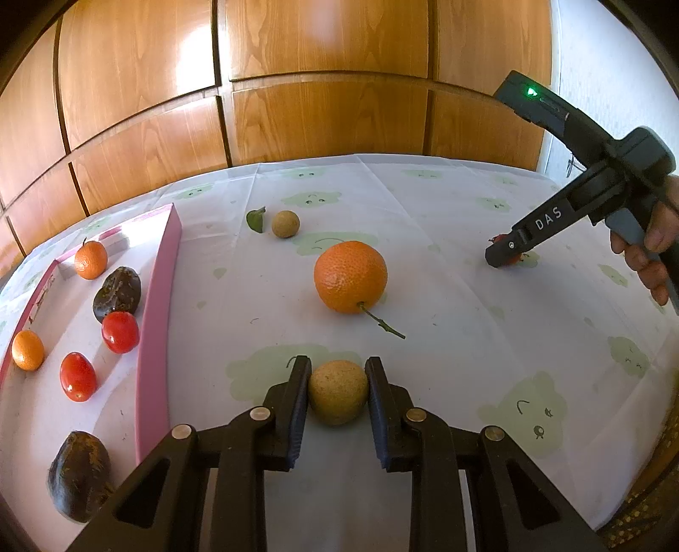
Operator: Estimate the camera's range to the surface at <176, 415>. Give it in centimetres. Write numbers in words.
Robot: ten centimetres
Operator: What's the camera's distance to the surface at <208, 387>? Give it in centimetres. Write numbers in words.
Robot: twelve centimetres
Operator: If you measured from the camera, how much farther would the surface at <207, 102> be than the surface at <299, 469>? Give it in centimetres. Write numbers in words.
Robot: twenty-three centimetres
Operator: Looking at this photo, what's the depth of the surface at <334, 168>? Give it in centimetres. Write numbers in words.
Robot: thirty-six centimetres
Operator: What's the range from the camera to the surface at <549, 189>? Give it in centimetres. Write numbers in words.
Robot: forty-one centimetres
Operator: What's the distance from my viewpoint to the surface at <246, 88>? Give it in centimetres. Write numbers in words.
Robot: thirty-two centimetres
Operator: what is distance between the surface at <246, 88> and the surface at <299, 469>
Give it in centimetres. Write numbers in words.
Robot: fifty-one centimetres
